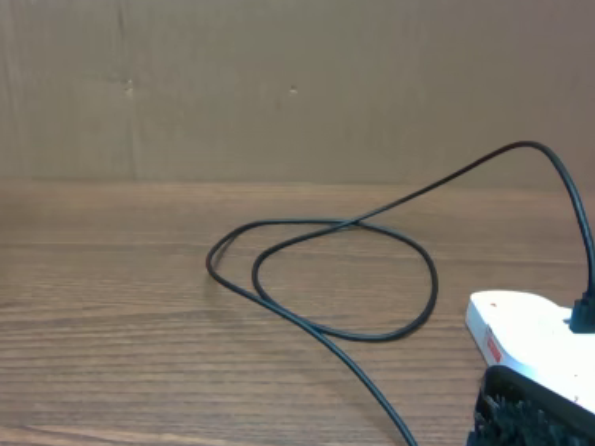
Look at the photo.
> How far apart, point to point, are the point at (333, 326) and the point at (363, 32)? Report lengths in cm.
32.0 cm
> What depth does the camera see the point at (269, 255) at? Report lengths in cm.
48.1 cm
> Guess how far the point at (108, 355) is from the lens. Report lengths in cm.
35.5 cm
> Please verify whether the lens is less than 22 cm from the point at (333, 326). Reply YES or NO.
NO
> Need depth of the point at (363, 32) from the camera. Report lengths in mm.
548 mm
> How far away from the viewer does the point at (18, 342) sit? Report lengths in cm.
36.1 cm
